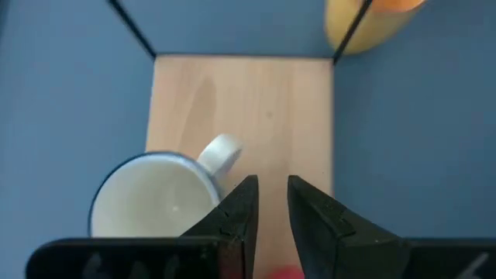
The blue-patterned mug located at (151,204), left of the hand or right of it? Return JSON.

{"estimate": "left"}

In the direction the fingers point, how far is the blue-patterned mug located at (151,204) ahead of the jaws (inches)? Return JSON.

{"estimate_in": 1.7}

